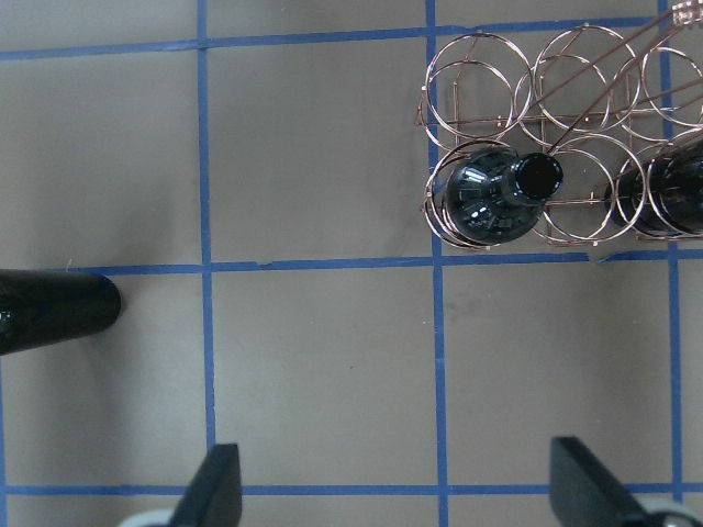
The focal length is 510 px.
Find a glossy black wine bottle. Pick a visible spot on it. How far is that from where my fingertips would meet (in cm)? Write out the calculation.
Where the fingertips would meet: pixel (392, 450), depth ≈ 16.0 cm
Glossy black wine bottle: pixel (47, 307), depth ≈ 43.1 cm
Ahead = object depth - fingertip depth = 43.1 - 16.0 = 27.1 cm
Right of the fingertips ≈ -27.5 cm
Down from the fingertips ≈ -1.9 cm
Total distance = √(ahead² + right² + down²) = √(27.1² + (-27.5)² + (-1.9)²) = 38.7 cm
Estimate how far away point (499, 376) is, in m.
0.526
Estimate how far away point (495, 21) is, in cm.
52.5
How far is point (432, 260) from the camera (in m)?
0.529
